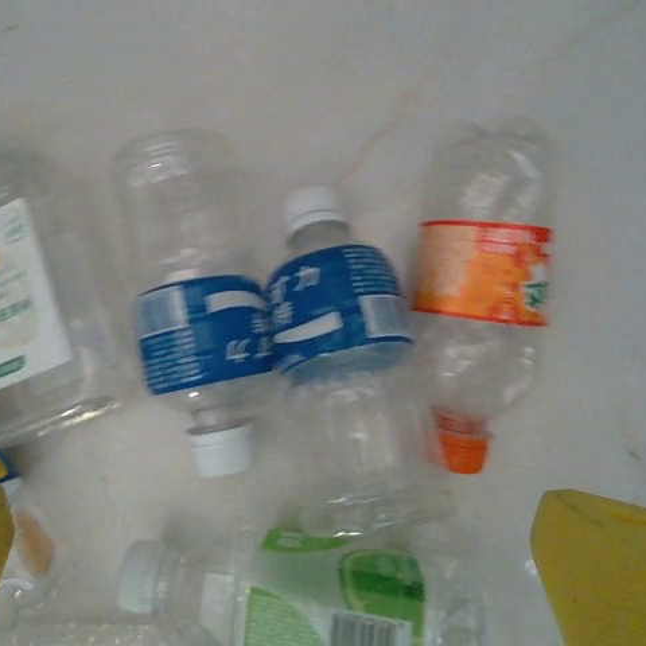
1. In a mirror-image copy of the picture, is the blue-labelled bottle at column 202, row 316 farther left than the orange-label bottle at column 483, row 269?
No.
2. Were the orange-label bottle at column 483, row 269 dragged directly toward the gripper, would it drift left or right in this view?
Left.
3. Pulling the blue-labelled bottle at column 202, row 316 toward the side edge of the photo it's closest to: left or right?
Left.
